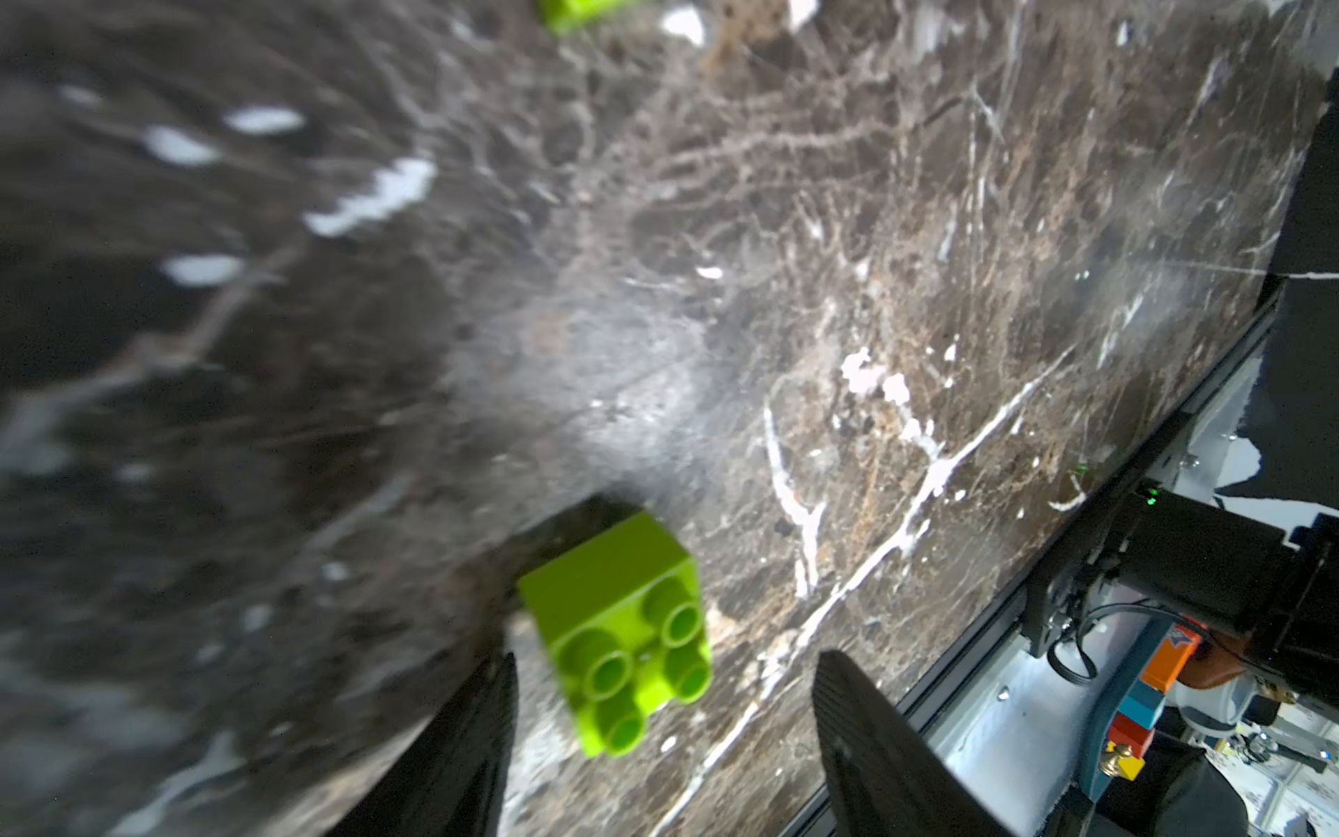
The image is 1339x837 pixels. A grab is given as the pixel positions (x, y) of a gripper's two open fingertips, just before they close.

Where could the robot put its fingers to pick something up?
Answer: [[486, 681], [707, 545]]

